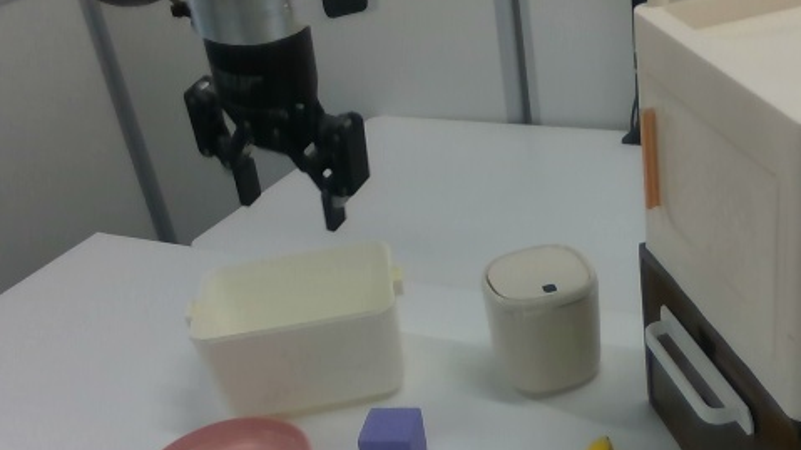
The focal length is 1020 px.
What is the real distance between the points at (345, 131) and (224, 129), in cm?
13.0
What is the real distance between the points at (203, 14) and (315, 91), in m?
0.10
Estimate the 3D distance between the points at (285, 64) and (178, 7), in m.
0.08
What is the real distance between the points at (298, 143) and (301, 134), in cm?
1.0
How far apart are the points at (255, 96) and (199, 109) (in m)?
0.09
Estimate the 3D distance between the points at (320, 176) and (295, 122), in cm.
4.6
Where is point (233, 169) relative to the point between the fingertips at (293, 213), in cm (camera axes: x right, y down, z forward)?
-4.3, -3.1, -2.4
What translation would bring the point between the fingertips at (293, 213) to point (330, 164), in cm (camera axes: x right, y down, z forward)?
3.7, -3.2, -4.4
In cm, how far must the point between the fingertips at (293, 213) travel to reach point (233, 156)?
6.7
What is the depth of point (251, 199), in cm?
83.9
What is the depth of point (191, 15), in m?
0.68
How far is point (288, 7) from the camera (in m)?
0.67
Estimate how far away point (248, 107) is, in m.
0.72
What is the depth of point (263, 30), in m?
0.67
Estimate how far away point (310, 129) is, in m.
0.75
